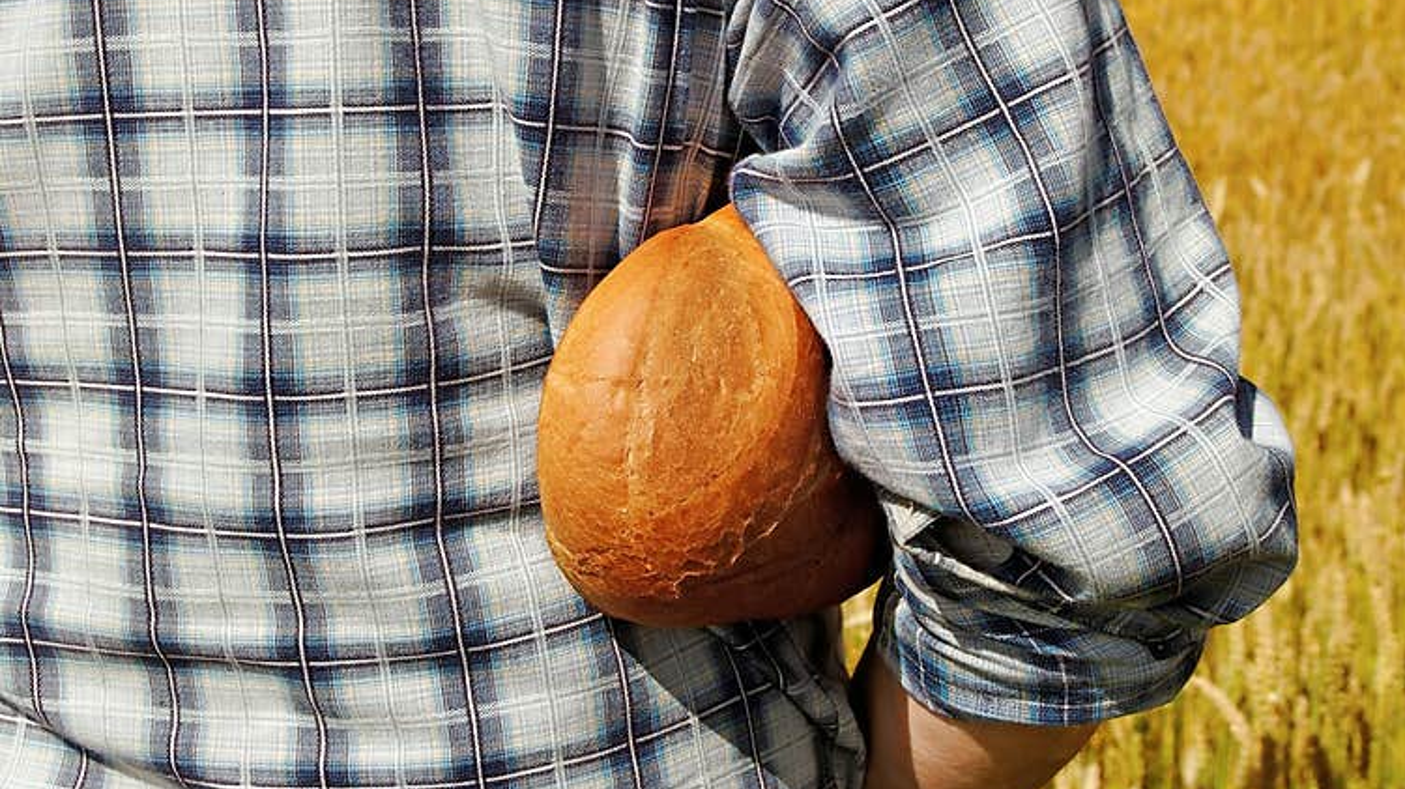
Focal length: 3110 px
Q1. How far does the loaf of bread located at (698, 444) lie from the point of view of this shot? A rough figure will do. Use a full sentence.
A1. The estimated depth of the loaf of bread located at (698, 444) from the camera is 48 inches.

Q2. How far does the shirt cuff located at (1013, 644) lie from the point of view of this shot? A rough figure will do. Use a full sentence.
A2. The estimated depth of the shirt cuff located at (1013, 644) from the camera is 49 inches.

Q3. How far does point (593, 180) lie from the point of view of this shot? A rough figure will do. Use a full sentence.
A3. The estimated depth of point (593, 180) from the camera is 48 inches.

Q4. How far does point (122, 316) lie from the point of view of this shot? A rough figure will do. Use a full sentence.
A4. The estimated depth of point (122, 316) from the camera is 48 inches.

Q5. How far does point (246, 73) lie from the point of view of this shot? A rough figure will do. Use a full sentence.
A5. The estimated depth of point (246, 73) from the camera is 46 inches.

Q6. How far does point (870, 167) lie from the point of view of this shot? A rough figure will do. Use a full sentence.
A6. The estimated depth of point (870, 167) from the camera is 46 inches.

